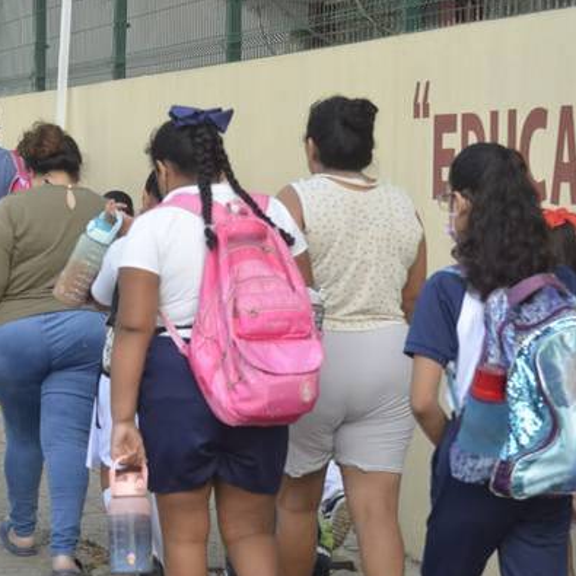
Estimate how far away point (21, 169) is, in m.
10.781
